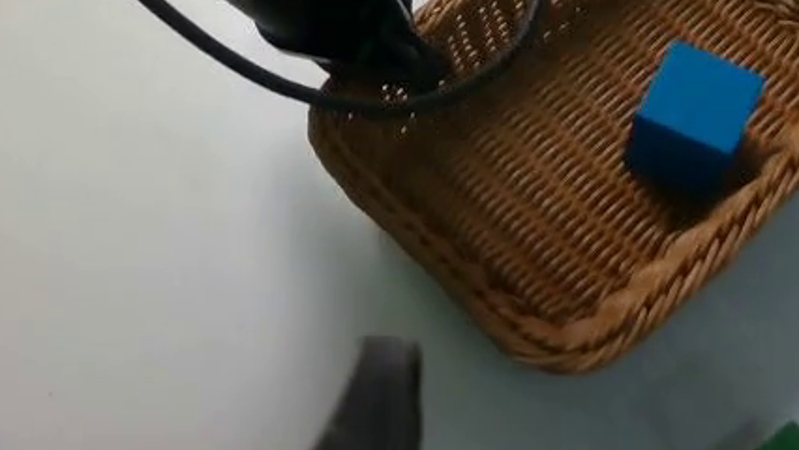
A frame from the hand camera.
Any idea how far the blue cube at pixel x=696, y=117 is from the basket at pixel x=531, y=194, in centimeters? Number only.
9.6
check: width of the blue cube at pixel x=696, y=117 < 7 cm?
yes
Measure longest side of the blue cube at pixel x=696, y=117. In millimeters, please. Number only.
74
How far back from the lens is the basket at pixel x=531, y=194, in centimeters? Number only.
60.5
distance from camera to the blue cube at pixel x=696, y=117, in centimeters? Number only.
55.9
